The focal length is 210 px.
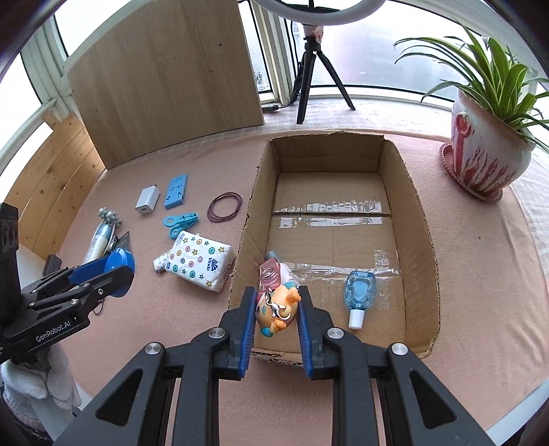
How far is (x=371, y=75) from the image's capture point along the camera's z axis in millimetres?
390

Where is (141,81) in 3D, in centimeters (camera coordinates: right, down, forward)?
(-31.4, -36.7, 31.8)

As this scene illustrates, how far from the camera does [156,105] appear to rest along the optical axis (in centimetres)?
37.1

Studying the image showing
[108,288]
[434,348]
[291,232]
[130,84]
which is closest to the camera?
[108,288]

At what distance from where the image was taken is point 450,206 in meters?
0.228

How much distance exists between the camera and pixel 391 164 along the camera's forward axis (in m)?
0.228

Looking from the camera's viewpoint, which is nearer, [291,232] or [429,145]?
[291,232]

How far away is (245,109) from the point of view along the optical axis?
388 mm

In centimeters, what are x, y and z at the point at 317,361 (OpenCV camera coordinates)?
(1.5, 4.3, 6.5)

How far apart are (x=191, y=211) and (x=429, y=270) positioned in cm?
31.7

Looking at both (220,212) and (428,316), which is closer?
(428,316)

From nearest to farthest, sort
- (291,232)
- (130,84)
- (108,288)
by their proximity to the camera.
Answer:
(108,288), (291,232), (130,84)

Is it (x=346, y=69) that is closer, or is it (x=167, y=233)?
(x=167, y=233)

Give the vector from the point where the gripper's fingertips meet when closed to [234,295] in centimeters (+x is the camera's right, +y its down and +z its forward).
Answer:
(-3.5, 1.0, 3.5)

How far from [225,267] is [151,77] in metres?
0.467

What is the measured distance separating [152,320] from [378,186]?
35.3 centimetres

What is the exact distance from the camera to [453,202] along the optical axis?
0.229 m

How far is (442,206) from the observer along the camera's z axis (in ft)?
0.757

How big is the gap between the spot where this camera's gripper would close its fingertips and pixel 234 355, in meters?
0.064

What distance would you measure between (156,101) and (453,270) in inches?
25.07

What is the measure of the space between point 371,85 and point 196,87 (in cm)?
43.9

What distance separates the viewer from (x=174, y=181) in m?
0.357

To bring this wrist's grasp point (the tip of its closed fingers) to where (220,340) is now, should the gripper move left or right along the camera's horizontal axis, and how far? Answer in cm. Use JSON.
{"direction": "left", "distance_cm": 2.2}

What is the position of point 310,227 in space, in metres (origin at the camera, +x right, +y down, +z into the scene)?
(0.042, -0.013, 0.251)

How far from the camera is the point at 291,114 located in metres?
0.424

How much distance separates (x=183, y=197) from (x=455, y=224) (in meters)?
0.424

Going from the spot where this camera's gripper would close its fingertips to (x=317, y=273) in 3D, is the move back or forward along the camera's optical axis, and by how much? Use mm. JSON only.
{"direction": "forward", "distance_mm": 90}
